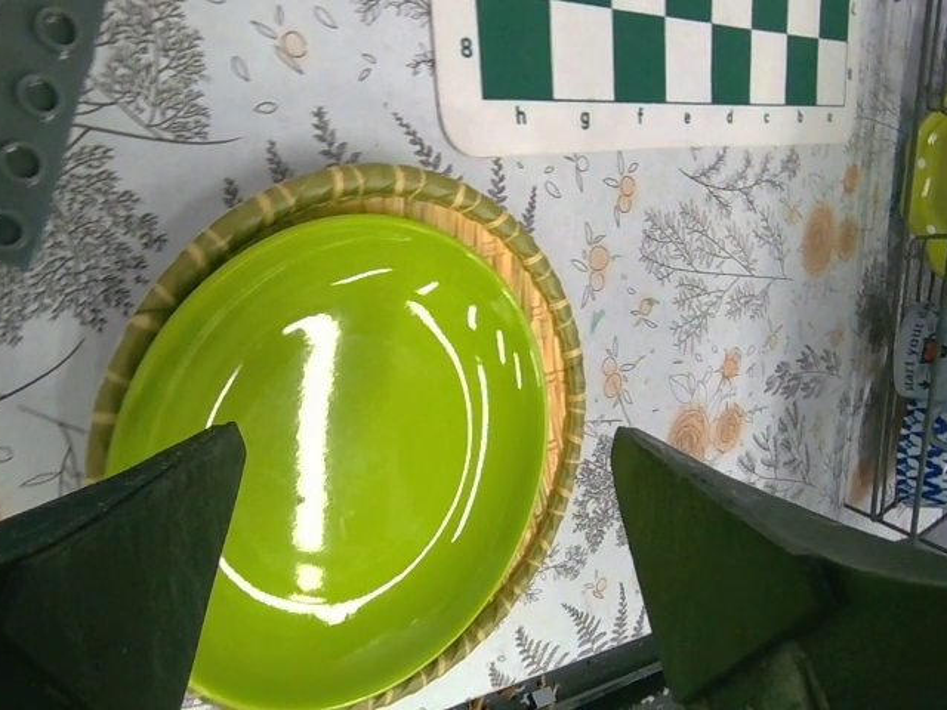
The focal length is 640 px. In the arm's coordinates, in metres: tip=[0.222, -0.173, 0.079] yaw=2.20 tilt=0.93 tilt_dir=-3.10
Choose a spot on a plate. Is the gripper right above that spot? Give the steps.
Plate: pixel (346, 343)
Spot straight below the gripper: (311, 401)
Gap right in the image ≈ 0.012 m
Gap up in the image ≈ 0.016 m
Image right, in the arm's axes = (cos(yaw), sin(yaw)) = (cos(2.20), sin(2.20)) = (-0.589, 0.808)
Image up, in the arm's axes = (-sin(yaw), cos(yaw)) = (-0.808, -0.589)
Move = gap right * image right + gap up * image up = 0.012 * (-0.589, 0.808) + 0.016 * (-0.808, -0.589) = (-0.020, 0.000) m
Target = tip + move = (0.222, -0.173) + (-0.020, 0.000) = (0.202, -0.173) m
Distance to move = sqrt((-0.020)^2 + 0.000^2) = 0.02000 m
Lined up (within 0.02 m)? 0.02000 >= 0.02, so no
